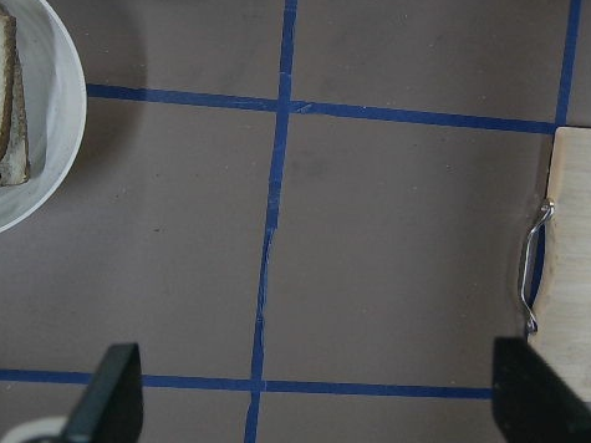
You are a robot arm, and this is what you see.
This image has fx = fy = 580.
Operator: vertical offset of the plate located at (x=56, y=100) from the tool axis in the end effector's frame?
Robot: 6.0 centimeters up.
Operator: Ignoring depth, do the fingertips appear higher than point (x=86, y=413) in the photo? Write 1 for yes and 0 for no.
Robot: 1.
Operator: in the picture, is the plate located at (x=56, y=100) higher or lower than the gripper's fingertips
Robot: Higher.
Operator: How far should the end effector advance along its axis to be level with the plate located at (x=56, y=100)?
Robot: Approx. 28.1 centimeters.
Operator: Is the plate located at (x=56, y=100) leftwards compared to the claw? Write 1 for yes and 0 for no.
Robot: 1
